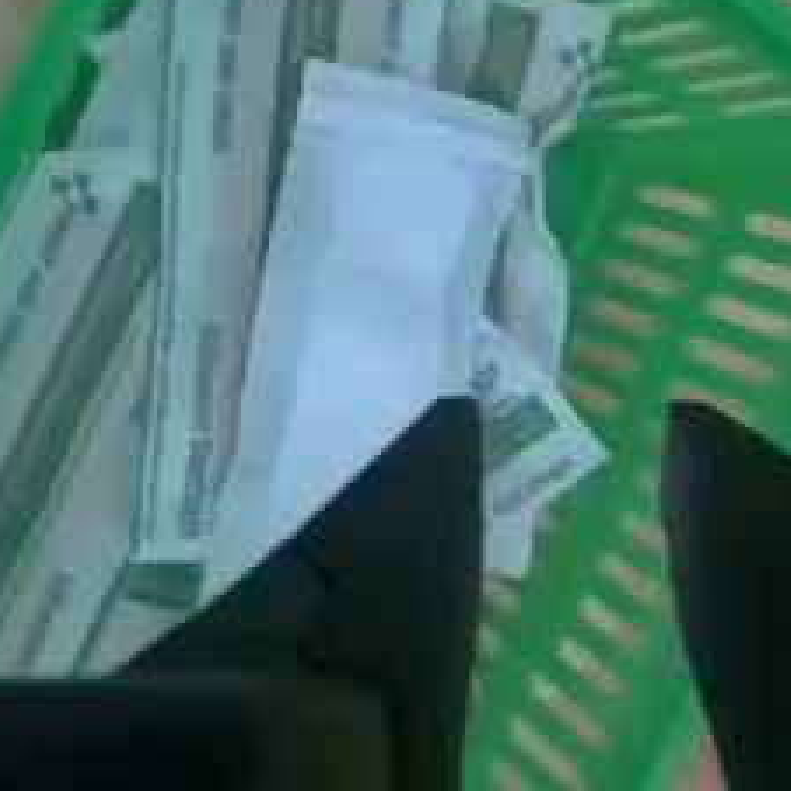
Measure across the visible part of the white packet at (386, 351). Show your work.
Physical size: about 2.9 cm
Endpoints: (254, 323), (470, 369)
Size in the image = sqrt((470 - 254)^2 + (369 - 323)^2) = 221 px
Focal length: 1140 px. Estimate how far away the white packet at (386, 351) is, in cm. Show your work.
Distance = focal length * physical size / size in the image = 1140 * 2.9 / 221 = 15.0 cm
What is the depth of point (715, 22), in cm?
14.4
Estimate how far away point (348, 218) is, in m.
0.145
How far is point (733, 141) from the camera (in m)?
0.171
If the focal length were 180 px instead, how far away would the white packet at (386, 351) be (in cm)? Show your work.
Distance = focal length * physical size / size in the image = 180 * 2.9 / 221 = 2.4 cm
